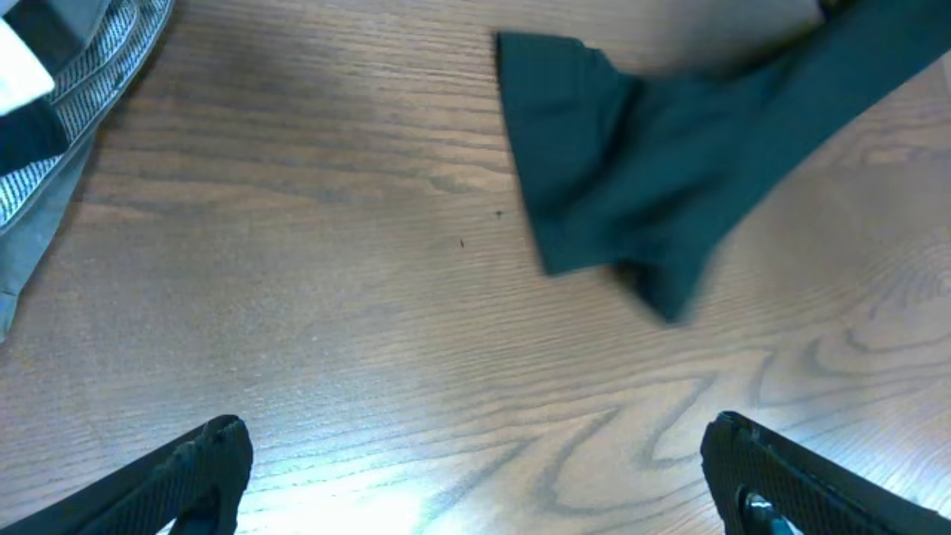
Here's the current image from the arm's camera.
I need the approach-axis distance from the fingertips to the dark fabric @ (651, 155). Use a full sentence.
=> The approach depth from the fingertips to the dark fabric @ (651, 155) is about 337 millimetres.
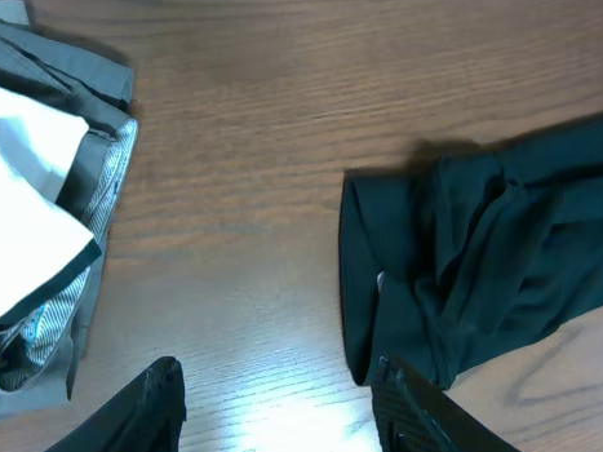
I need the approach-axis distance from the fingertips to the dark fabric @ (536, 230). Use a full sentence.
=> The approach depth from the fingertips to the dark fabric @ (536, 230) is about 263 millimetres.
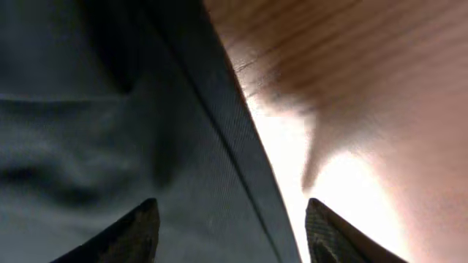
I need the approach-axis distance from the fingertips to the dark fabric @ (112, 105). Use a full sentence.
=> The approach depth from the fingertips to the dark fabric @ (112, 105) is about 10 millimetres.
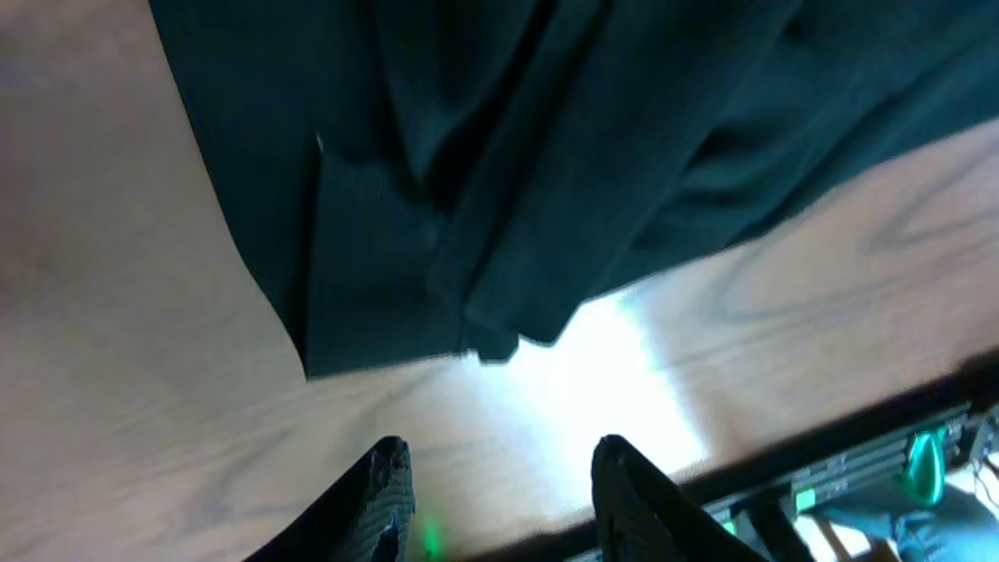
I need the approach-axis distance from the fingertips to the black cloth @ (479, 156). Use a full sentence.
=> The approach depth from the fingertips to the black cloth @ (479, 156) is about 91 millimetres.
